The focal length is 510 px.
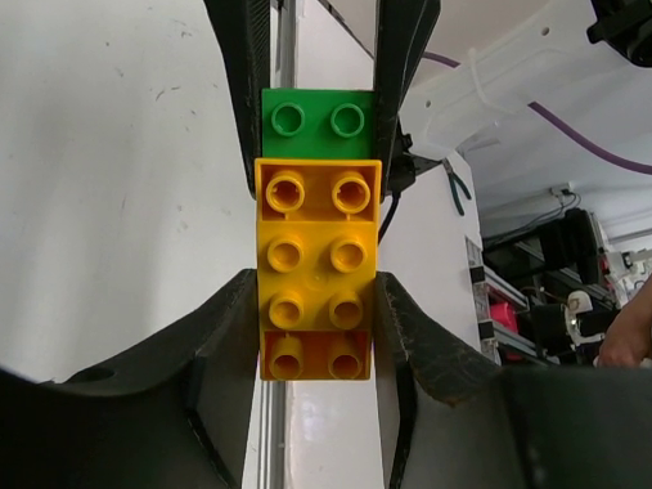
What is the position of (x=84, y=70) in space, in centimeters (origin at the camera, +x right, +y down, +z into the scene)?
(-18.5, -13.3, 38.2)

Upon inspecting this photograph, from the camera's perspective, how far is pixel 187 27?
0.490 meters

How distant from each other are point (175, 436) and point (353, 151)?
91 mm

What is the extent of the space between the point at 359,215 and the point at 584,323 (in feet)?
3.568

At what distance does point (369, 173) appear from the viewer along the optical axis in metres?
0.129

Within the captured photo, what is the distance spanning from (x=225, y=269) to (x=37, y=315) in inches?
6.50

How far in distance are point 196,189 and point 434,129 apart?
0.735 ft

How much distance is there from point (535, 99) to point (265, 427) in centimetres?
36.7

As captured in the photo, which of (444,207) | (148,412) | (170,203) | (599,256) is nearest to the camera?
(148,412)

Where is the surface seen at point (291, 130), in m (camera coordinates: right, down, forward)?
(-0.010, -0.031, 0.138)

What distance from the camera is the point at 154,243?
0.396 m

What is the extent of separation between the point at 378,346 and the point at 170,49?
1.410 ft

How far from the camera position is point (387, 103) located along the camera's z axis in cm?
13.5

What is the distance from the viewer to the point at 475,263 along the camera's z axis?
0.980 m

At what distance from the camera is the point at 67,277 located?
33.3cm

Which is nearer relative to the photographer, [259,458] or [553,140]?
[259,458]

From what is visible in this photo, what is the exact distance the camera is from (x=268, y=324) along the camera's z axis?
139 millimetres

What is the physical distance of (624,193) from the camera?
90.64 inches

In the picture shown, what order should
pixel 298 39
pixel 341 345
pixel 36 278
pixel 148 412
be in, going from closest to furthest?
pixel 148 412 < pixel 341 345 < pixel 36 278 < pixel 298 39

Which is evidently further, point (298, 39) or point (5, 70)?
point (298, 39)

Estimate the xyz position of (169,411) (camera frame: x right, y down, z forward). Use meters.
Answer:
(-0.021, 0.022, 0.069)

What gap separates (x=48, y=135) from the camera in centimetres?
34.6
